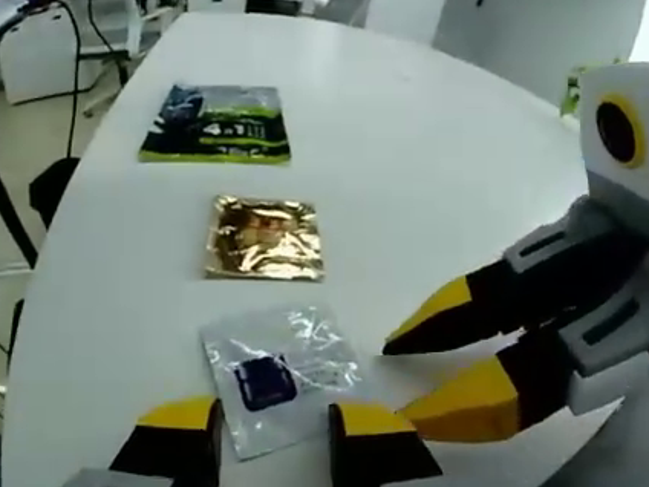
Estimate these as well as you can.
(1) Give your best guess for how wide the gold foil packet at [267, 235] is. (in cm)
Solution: 6.4 centimetres
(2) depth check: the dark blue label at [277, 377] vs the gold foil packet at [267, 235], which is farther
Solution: the gold foil packet
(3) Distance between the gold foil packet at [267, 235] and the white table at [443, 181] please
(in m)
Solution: 0.179 metres
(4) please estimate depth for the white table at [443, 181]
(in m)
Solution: 0.261 metres
